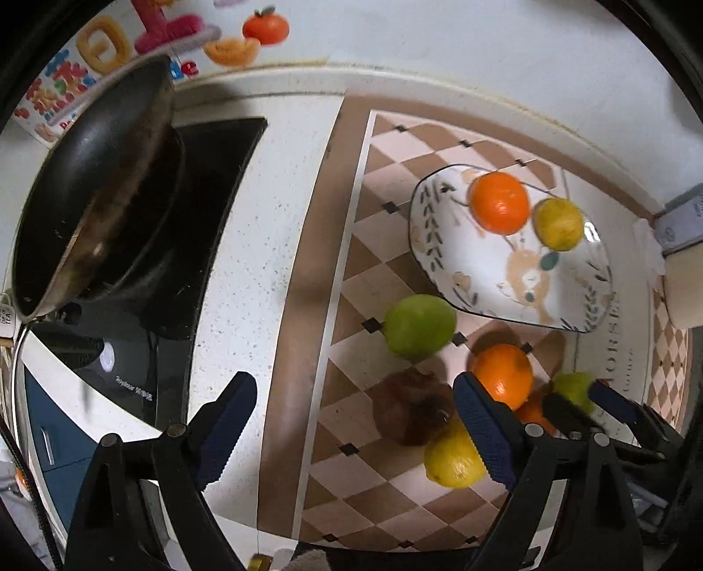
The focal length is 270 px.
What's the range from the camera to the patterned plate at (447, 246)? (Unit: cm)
24.3 cm
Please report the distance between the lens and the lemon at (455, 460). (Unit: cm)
16.9 cm
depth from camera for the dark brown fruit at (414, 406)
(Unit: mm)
172 mm
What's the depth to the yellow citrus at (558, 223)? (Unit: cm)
20.2 cm
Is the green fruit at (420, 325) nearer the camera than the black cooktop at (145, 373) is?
yes
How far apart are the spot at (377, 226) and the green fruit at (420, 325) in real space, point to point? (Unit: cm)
11.2 cm
